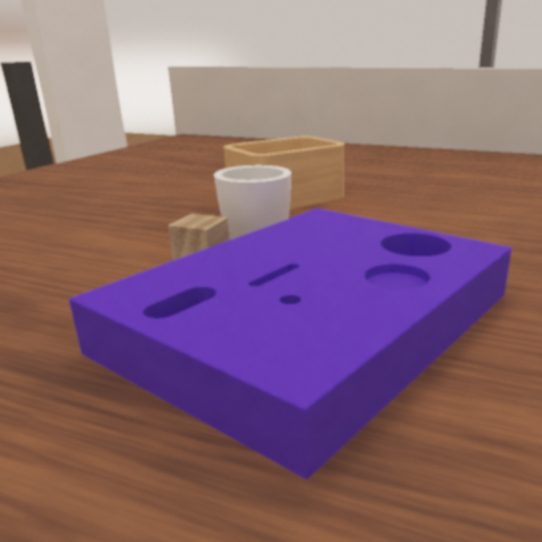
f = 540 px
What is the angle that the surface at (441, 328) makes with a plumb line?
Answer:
0°
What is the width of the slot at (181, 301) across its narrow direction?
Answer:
0.6 inches
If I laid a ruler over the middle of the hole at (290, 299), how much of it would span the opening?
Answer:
0.4 inches
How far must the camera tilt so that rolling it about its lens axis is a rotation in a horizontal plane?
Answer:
68°
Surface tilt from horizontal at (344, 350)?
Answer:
0°
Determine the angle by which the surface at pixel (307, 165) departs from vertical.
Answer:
0°
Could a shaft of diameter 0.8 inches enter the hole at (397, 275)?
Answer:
yes
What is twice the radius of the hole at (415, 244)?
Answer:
1.5 inches
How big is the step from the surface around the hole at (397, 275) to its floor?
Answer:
0.2 inches
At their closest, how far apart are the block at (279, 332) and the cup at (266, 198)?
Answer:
1.1 inches
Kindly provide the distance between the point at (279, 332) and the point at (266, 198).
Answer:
7.1 inches
